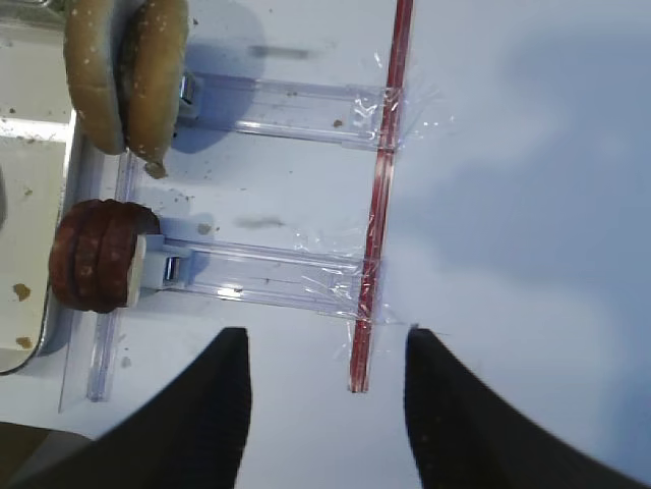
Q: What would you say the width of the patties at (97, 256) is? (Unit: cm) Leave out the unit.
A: 4.7
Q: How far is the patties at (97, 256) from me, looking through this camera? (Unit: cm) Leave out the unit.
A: 26.7
